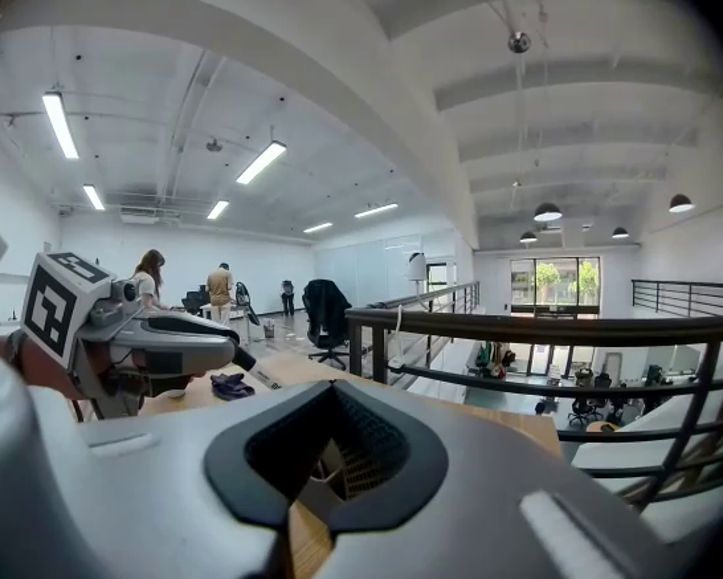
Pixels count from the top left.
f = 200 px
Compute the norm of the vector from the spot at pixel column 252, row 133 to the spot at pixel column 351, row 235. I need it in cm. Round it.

My estimate is 355 centimeters.

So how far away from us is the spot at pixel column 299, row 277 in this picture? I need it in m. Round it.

It's 6.14 meters away.

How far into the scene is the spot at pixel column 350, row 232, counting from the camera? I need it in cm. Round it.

Estimated at 552 centimeters.

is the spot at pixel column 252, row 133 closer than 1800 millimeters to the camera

No.

